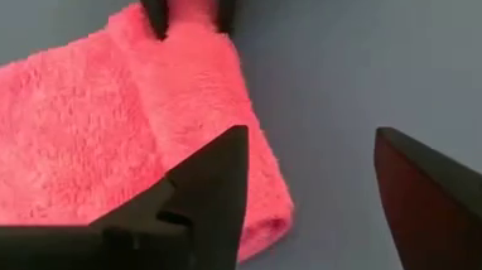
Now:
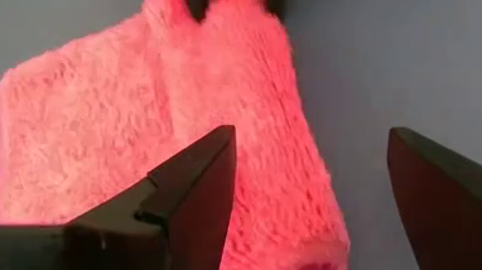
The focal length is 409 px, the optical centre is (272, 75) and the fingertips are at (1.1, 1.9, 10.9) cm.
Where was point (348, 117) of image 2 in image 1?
[295, 114]
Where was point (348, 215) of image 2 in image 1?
[291, 184]
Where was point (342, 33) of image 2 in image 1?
[284, 47]
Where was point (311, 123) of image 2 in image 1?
[260, 119]
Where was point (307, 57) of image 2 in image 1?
[253, 66]
